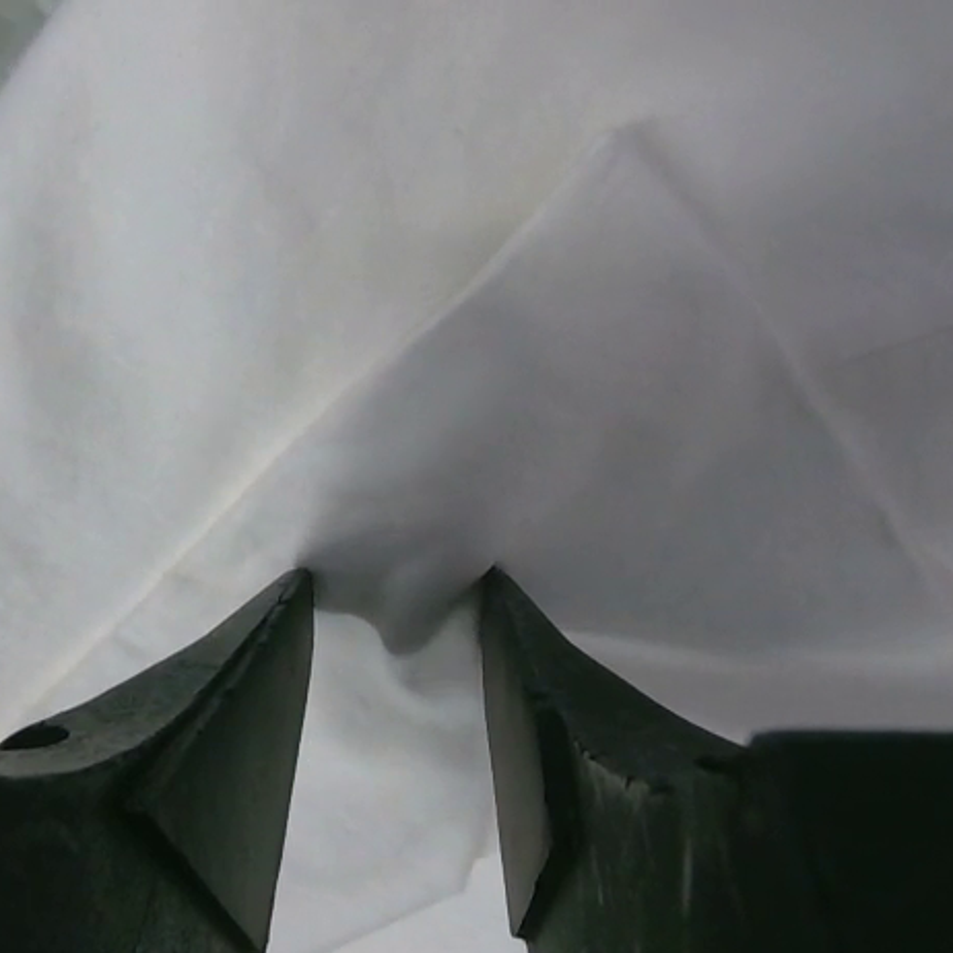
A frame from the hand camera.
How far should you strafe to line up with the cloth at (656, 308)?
40 millimeters to the right
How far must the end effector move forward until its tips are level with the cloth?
approx. 16 millimeters
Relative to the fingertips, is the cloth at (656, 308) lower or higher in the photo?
higher
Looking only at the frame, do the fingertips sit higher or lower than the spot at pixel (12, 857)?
higher
